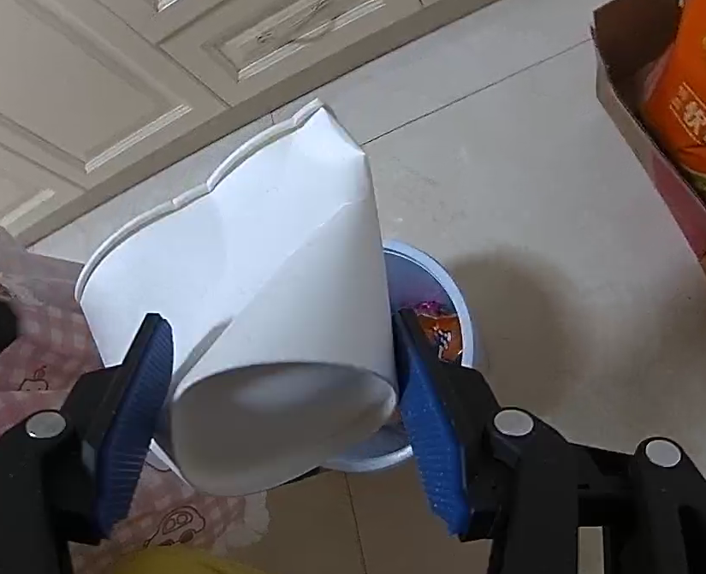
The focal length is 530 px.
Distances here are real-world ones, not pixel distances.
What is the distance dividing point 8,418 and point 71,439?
27.4cm

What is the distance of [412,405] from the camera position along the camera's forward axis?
0.342ft

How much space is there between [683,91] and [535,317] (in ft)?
1.207

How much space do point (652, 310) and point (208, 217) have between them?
698mm

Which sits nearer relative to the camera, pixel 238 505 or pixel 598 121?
pixel 238 505

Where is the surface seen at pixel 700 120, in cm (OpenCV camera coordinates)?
(42.8, -17.4, 51.5)

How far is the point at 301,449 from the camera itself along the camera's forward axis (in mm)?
119

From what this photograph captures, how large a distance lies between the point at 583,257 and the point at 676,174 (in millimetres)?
225

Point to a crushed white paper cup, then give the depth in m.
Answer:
(269, 280), 0.115 m

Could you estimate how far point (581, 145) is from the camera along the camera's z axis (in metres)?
0.748

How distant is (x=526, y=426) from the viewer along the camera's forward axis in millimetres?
83

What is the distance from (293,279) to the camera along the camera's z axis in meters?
0.108

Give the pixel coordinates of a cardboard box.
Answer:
[632,74]

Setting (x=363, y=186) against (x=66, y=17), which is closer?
(x=363, y=186)

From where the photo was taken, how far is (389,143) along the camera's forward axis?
34.71 inches

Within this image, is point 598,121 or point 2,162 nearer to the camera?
point 598,121

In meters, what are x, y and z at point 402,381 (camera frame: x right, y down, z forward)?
(0.011, 0.020, 0.110)

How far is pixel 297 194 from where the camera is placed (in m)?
0.132

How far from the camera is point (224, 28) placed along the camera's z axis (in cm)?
74.8
